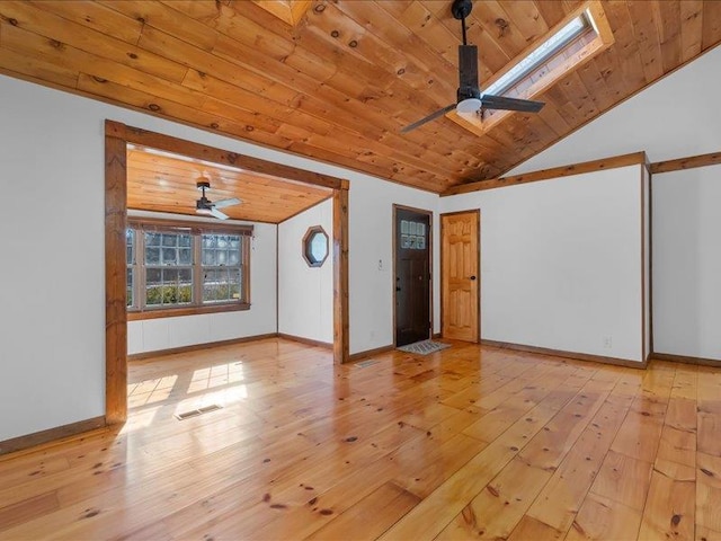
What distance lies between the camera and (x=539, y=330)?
16.2 feet

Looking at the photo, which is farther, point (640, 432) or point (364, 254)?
point (364, 254)

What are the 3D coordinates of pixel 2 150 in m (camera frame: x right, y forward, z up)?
(-2.32, 2.29, 0.78)

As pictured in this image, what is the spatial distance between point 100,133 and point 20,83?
481 millimetres

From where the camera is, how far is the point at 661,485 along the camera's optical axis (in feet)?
6.28

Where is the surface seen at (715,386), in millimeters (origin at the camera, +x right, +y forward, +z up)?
(3535, 3516, -1148)

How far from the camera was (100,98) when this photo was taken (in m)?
2.62

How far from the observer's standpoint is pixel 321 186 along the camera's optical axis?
4.23 m

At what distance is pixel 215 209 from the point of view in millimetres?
4348

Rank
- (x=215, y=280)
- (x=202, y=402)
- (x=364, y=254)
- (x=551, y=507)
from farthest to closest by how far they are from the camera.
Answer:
1. (x=215, y=280)
2. (x=364, y=254)
3. (x=202, y=402)
4. (x=551, y=507)

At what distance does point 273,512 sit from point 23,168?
2683 mm

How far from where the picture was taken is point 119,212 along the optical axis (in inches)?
107

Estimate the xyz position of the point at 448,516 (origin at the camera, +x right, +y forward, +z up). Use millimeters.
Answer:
(422, 1686, -1174)

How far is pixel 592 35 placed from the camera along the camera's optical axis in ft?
11.5

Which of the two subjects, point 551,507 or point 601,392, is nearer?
point 551,507

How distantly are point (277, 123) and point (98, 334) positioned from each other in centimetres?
233

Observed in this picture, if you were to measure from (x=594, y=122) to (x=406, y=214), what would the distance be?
2921 millimetres

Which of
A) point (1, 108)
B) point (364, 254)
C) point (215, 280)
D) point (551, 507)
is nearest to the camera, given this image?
point (551, 507)

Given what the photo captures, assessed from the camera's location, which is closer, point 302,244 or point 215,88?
point 215,88

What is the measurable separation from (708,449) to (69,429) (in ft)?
14.1

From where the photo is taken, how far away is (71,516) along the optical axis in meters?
1.70

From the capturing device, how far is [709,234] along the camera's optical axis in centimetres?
425

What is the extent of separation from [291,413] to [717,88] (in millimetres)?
6058
